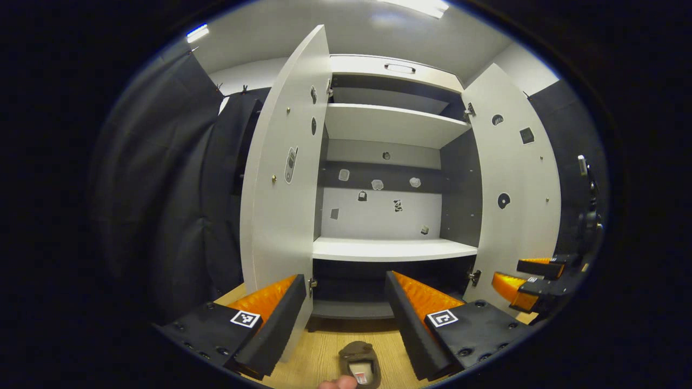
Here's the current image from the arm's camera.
Q: What is the distance between the spot at (354, 209) and the spot at (422, 274), measured point to point (cm)? Format: JSON
A: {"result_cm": 44.8}
Q: Does this frame include the shoe cabinet? Format: JSON
A: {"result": true}
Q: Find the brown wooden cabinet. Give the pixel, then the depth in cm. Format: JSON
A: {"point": null, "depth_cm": null}
Q: Estimate the camera's range to the spot at (353, 284). Measure in cm. Format: JSON
A: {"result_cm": 57.3}
